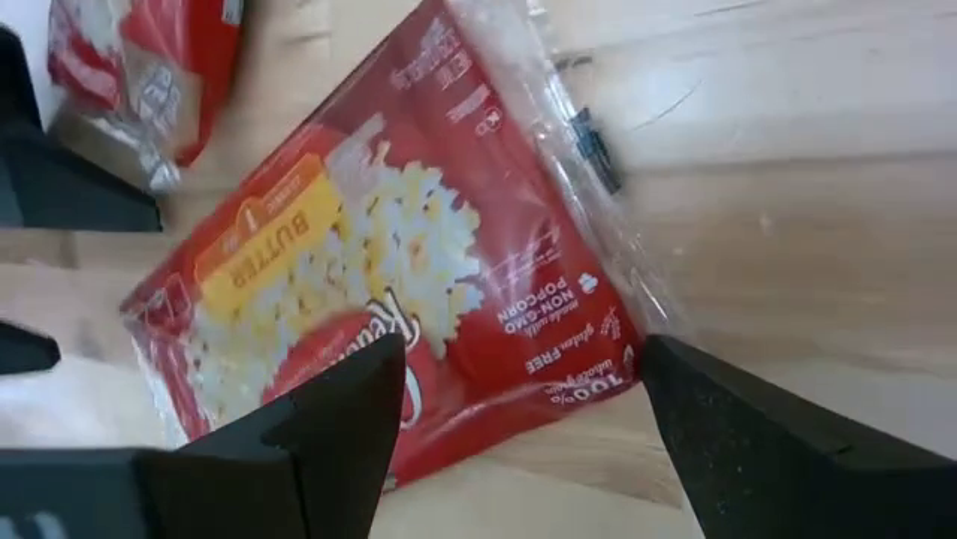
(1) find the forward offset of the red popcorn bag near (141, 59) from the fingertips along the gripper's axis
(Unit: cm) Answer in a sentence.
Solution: Counting only the direction the gripper points, the red popcorn bag near (141, 59) is ahead of the jaw tips by 7.0 cm.
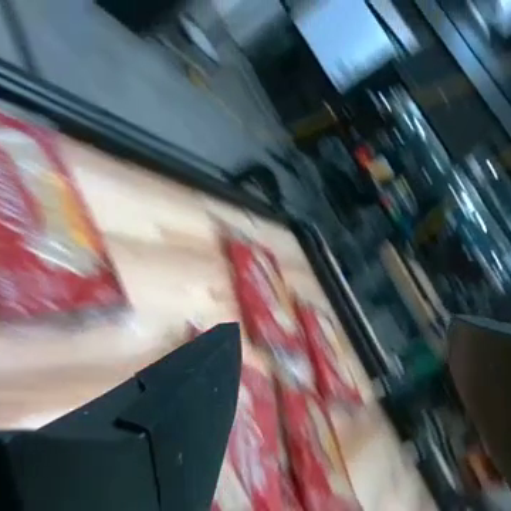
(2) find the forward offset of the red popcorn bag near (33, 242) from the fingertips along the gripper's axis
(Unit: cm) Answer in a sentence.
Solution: Counting only the direction the gripper points, the red popcorn bag near (33, 242) is ahead of the jaw tips by 14.8 cm.
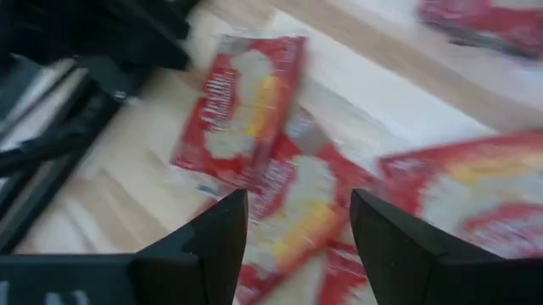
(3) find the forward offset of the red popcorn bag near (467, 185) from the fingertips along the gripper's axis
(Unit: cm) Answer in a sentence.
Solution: Counting only the direction the gripper points, the red popcorn bag near (467, 185) is ahead of the jaw tips by 6.2 cm.
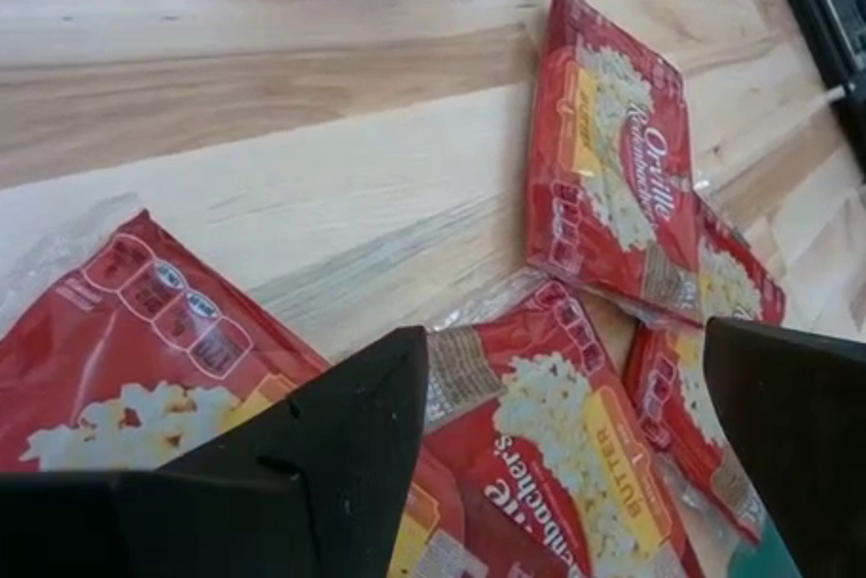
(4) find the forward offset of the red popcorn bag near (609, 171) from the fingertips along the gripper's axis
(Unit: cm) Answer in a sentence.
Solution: Counting only the direction the gripper points, the red popcorn bag near (609, 171) is ahead of the jaw tips by 18.2 cm.
